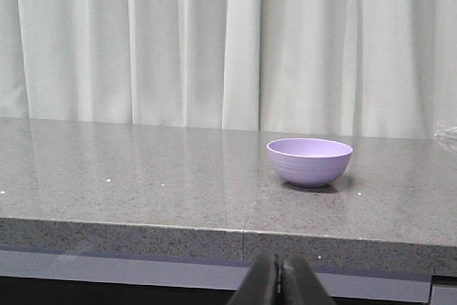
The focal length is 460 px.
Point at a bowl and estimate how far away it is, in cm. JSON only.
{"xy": [304, 161], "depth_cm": 65.1}
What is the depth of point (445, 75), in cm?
111.2
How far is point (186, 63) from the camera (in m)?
1.11
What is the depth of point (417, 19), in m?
1.07
